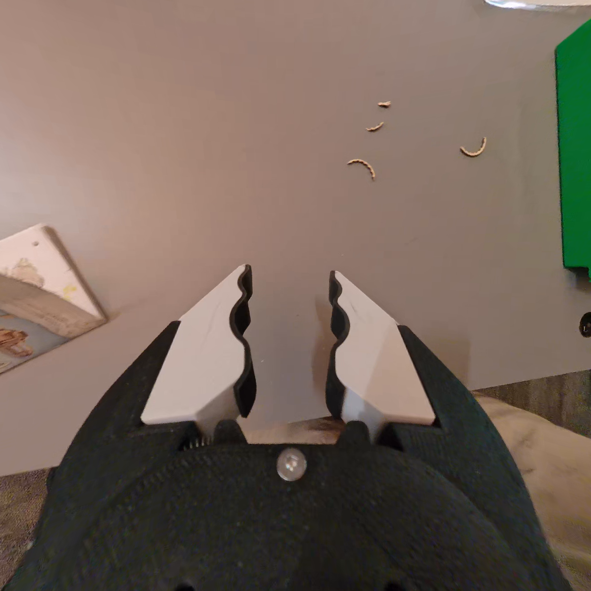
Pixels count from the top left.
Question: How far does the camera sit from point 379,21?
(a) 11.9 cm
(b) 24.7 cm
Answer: b

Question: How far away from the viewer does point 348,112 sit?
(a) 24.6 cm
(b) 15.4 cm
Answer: a

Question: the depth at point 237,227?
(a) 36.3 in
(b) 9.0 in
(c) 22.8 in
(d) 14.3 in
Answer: b

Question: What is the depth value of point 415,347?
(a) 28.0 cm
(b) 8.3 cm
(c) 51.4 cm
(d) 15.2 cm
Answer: b

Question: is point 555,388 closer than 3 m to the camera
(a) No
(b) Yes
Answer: b

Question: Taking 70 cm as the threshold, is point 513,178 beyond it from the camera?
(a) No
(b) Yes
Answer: a

